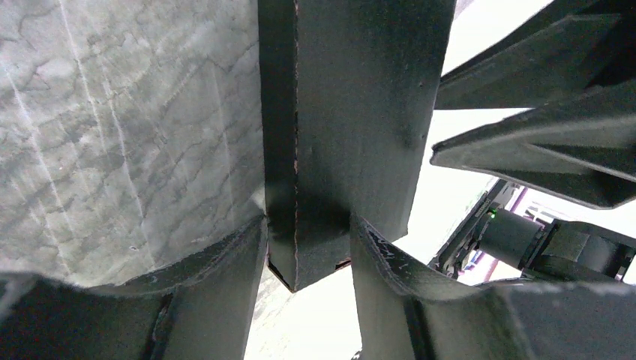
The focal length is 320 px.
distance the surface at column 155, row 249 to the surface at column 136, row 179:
3.0 cm.
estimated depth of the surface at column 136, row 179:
10.5 cm.
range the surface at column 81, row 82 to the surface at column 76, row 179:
2.8 cm.
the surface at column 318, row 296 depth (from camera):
21.9 cm.
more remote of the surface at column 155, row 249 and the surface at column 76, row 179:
The surface at column 155, row 249.
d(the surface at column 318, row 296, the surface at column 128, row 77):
17.5 cm.
